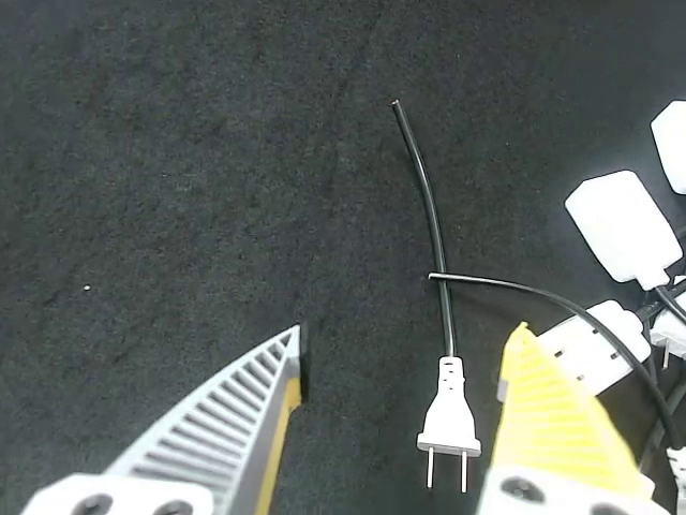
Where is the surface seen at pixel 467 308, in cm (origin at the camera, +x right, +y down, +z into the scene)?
(6.2, 2.6, 22.3)

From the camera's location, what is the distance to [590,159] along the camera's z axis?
255 mm

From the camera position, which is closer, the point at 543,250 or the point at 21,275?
the point at 21,275

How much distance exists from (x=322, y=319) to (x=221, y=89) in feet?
0.425

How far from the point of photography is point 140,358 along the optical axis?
0.205 meters

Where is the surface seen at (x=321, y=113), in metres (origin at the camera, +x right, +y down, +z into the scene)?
(-0.006, -0.072, 0.252)

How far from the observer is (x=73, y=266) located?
0.706 feet

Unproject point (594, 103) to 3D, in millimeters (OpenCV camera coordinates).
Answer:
(143, -81, 267)

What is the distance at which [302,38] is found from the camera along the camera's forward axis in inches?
10.48

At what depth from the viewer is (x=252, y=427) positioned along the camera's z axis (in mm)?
92

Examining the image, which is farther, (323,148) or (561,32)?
(561,32)

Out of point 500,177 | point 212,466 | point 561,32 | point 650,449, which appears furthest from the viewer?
point 561,32

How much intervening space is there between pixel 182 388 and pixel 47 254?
8.5cm

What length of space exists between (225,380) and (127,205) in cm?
15.1

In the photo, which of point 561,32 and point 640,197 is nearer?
point 640,197

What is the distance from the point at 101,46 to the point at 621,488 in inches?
11.09

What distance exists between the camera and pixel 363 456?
0.654ft

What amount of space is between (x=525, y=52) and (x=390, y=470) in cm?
23.1

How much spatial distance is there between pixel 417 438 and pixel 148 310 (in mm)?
126

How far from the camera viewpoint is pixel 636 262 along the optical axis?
0.216m

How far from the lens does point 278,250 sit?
225 mm

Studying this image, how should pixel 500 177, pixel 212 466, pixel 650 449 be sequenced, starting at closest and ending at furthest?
pixel 212 466 < pixel 650 449 < pixel 500 177

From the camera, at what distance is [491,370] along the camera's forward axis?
21.4 centimetres
